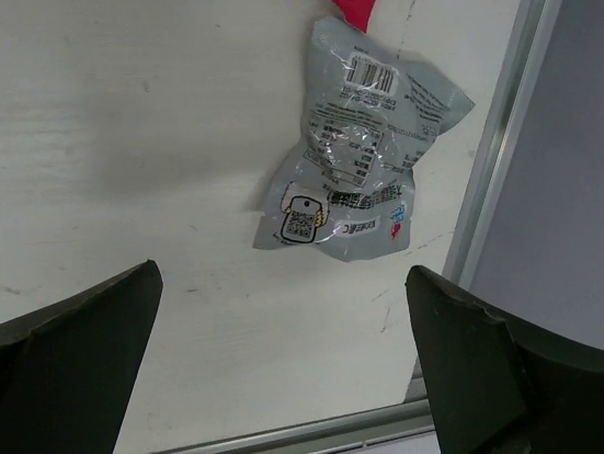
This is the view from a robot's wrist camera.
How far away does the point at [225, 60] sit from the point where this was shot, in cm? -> About 16.6 cm
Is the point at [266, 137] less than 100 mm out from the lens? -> No
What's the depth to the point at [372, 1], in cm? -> About 16.4 cm
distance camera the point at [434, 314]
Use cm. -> About 12.2 cm
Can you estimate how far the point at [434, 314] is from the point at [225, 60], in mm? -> About 120 mm
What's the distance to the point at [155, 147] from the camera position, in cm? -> About 17.6 cm
